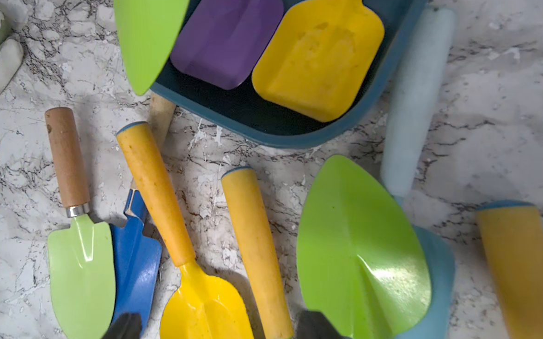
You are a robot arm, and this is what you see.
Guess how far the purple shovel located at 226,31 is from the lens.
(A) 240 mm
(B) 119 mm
(A)
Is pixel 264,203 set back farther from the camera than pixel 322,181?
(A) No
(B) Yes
(B)
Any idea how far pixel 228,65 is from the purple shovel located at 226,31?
29 mm
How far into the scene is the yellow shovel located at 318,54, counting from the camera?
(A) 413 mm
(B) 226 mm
(B)
